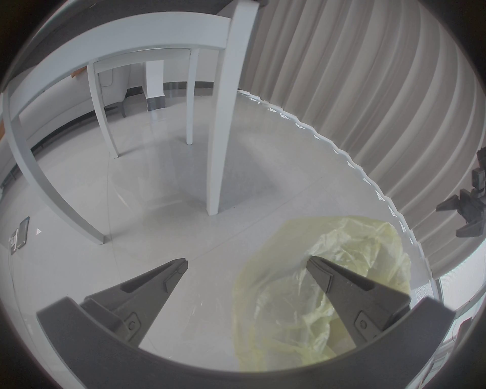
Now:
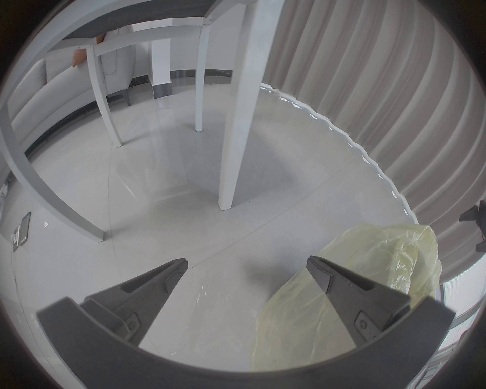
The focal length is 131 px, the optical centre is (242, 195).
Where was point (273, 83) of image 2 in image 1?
[262, 94]
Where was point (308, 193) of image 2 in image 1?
[290, 199]
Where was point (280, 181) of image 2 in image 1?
[264, 189]
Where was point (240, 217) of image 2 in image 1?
[226, 221]
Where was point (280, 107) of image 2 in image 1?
[268, 118]
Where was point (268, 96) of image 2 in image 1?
[257, 108]
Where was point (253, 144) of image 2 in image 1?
[240, 155]
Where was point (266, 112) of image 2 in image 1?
[253, 124]
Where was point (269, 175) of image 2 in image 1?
[253, 184]
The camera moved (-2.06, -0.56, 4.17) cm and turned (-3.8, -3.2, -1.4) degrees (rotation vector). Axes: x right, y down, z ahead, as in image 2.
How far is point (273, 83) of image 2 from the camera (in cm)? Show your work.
Match in image 1: (262, 94)
Lens distortion: too large to triangulate
Estimated depth ≈ 122.8 cm
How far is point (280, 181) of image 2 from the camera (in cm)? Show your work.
Match in image 1: (264, 189)
Lens distortion: small
Corrected for the turn = (264, 189) rotated by (3.8, 3.2, 1.4) degrees = (272, 181)
Shift in x = 272 - 280 = -8 px, too small to triangulate
Estimated depth ≈ 42.7 cm
